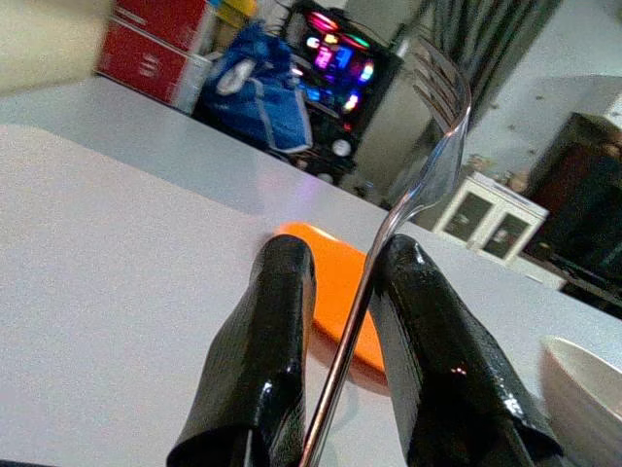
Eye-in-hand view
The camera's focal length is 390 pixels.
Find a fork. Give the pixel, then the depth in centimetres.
(x=408, y=208), 10.1 cm

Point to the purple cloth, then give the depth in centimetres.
not visible

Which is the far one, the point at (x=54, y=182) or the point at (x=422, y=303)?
point at (x=54, y=182)

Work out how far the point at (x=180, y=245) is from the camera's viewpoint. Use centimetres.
30.8

